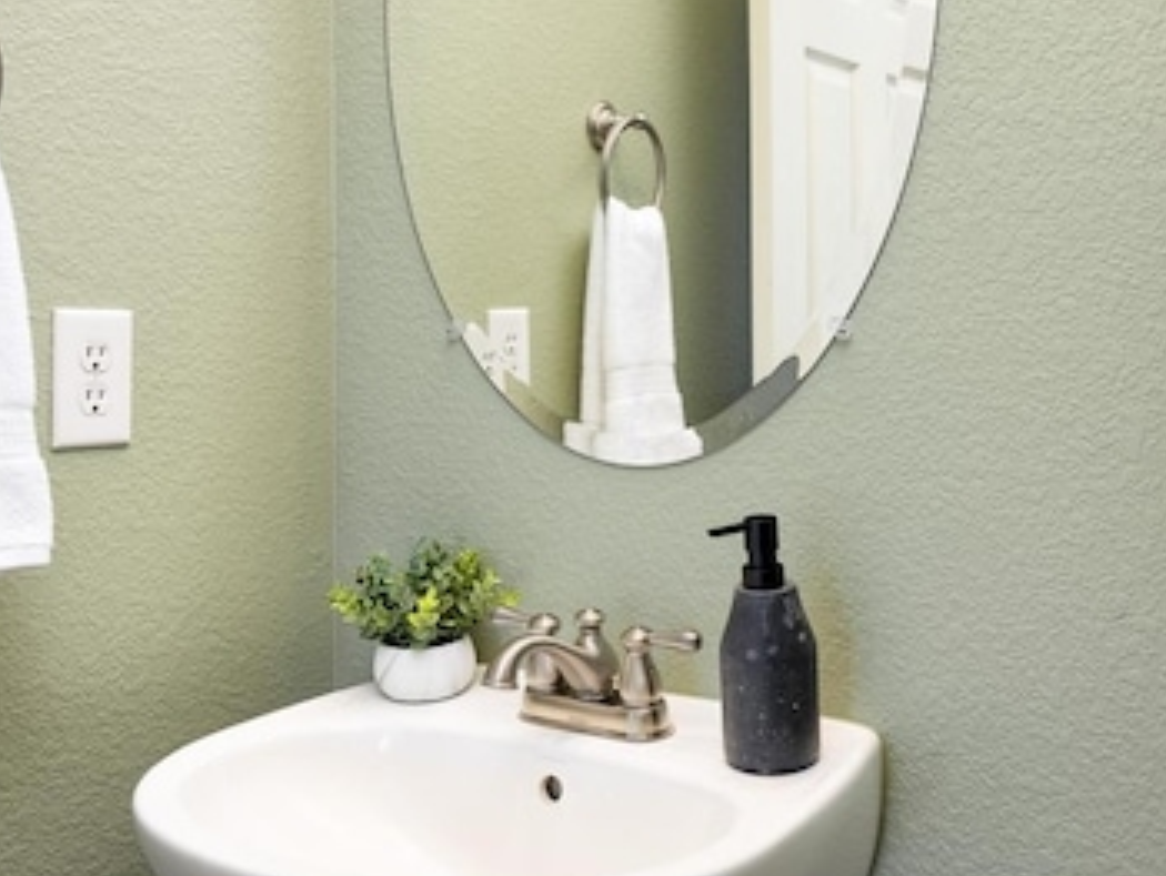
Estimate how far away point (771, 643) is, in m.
0.98
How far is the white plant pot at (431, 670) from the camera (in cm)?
120.8
